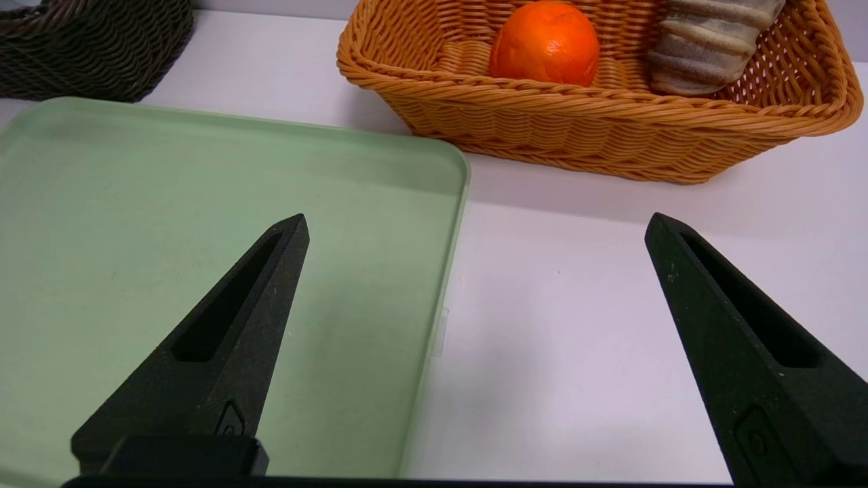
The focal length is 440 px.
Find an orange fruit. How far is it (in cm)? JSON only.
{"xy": [544, 42], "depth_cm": 27.9}
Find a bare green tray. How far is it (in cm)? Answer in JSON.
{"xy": [170, 204], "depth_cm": 31.9}
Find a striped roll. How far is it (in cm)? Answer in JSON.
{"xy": [705, 41], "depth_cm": 29.6}
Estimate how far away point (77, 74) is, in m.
0.338
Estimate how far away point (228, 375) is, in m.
0.073
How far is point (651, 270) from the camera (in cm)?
27.7
